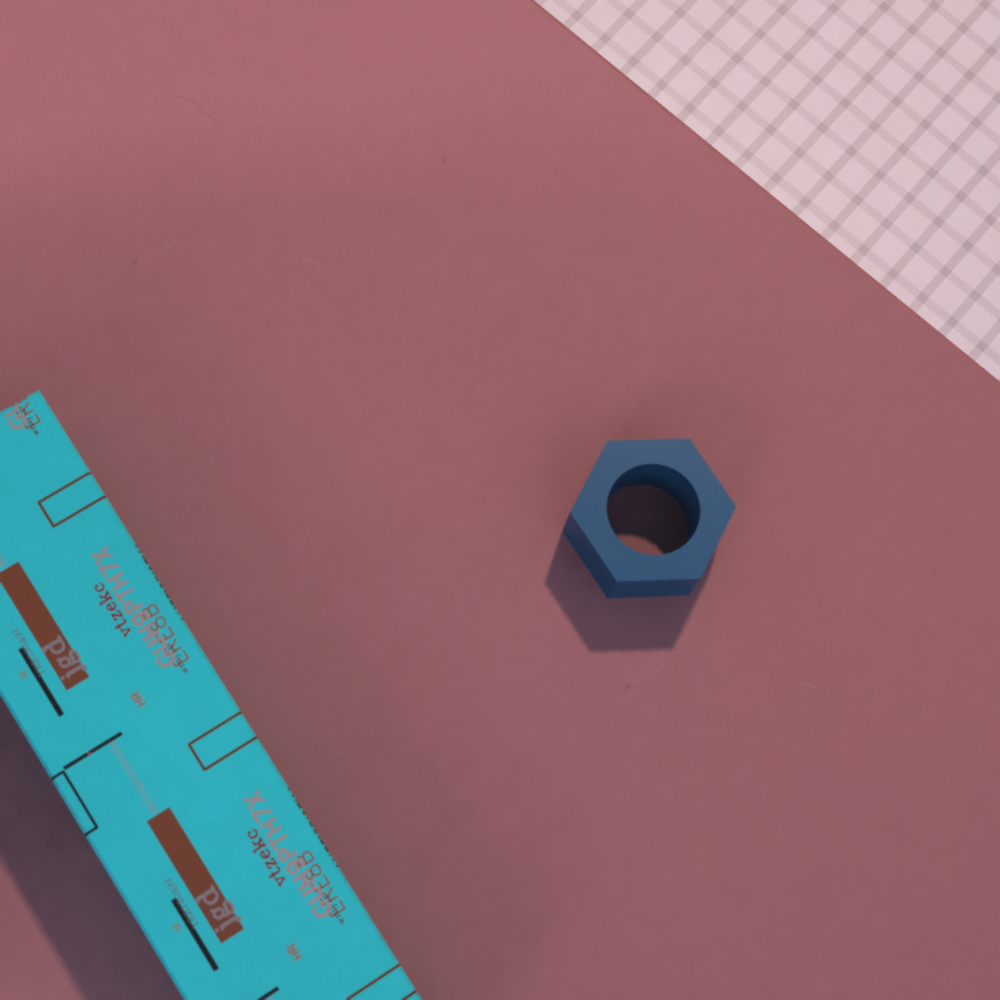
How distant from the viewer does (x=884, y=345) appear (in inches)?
23.00

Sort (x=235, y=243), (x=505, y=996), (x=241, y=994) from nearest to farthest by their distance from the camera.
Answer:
(x=241, y=994) < (x=505, y=996) < (x=235, y=243)

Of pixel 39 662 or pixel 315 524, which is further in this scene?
pixel 315 524

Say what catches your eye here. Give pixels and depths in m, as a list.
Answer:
- nut (666, 474): 0.555 m

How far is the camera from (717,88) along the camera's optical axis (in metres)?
1.654

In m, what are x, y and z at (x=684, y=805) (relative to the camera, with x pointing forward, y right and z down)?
(0.545, 0.049, 0.081)

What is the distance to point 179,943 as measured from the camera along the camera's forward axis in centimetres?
49.3

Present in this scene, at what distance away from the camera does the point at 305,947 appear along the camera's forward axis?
495 millimetres

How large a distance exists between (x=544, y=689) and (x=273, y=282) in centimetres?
13.6

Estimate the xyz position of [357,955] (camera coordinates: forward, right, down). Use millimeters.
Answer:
(496, -34, 109)

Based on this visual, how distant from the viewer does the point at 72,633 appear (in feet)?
1.677

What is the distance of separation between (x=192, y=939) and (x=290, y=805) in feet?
0.129

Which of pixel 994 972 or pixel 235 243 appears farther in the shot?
pixel 235 243

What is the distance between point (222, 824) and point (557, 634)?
0.107m

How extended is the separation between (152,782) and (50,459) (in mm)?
86

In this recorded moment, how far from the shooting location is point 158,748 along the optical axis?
1.657ft

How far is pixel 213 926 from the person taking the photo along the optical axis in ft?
1.624

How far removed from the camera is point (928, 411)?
1.903 feet
